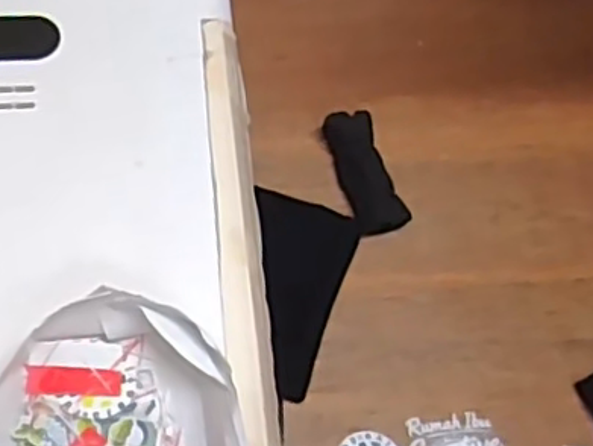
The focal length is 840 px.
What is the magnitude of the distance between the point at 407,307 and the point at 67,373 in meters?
0.372

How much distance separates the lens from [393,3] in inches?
37.80

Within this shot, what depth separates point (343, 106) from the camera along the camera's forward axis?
89.4 cm

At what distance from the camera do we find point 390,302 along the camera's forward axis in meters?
0.816

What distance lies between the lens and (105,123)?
641 millimetres

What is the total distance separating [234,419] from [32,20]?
0.368 meters

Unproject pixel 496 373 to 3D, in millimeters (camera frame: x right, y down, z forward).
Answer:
(180, 138, 799)

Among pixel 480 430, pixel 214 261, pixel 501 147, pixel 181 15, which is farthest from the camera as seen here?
pixel 501 147

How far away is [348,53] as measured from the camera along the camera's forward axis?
91.9 cm

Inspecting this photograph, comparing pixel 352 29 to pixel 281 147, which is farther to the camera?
pixel 352 29

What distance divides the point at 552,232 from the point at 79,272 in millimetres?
485

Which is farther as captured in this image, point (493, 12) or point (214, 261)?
point (493, 12)

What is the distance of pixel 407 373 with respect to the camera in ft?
2.587

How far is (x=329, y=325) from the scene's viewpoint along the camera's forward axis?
789mm

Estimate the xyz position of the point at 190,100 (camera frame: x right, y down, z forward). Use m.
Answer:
(-0.083, -0.095, 0.658)

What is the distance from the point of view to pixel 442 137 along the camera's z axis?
2.980 ft

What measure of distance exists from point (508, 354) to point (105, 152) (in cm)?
42.1

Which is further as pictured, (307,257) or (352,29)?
(352,29)

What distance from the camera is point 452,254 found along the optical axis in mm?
849

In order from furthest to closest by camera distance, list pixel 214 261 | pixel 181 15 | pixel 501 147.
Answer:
pixel 501 147, pixel 181 15, pixel 214 261

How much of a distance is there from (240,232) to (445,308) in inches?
10.86

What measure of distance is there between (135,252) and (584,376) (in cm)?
44.0

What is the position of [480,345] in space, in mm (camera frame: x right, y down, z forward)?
(167, 114, 810)
